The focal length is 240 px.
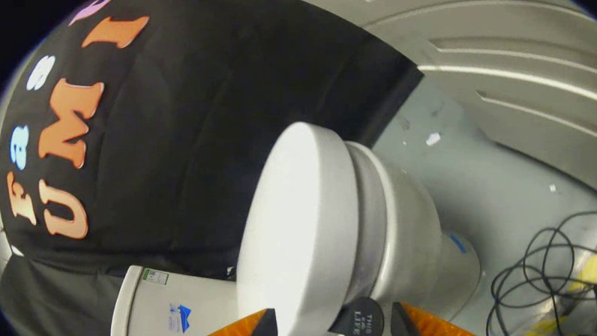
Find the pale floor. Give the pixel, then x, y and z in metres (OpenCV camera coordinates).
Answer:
[498, 181], at (0.591, 0.016, 0.541)

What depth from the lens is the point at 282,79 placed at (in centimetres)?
102.8

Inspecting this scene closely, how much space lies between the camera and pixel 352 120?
4.059 feet

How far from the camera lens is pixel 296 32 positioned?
3.062 feet

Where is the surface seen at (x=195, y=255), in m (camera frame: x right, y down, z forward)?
(-0.650, 0.571, 1.286)

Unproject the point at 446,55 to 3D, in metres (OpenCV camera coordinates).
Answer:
(0.221, -0.224, 0.293)

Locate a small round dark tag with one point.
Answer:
(358, 322)

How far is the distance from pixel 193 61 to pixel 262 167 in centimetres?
69.4

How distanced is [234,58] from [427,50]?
832 millimetres

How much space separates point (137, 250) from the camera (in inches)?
43.27

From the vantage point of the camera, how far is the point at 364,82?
3.768 ft

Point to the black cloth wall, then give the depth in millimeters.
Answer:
(198, 123), 988 millimeters

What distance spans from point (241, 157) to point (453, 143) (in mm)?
918

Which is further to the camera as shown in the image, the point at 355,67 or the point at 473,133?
the point at 355,67

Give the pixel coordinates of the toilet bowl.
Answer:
(403, 232)

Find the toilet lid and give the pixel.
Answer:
[295,234]

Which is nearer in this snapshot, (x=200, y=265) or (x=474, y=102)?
(x=474, y=102)

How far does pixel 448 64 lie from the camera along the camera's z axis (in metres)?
0.32

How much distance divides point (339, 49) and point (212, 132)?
2.404 feet

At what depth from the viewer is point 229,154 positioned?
1.11 m

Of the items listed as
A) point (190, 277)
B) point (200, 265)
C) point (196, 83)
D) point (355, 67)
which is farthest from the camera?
point (200, 265)

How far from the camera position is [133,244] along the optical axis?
1087 mm

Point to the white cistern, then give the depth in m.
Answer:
[160, 310], 0.398 m
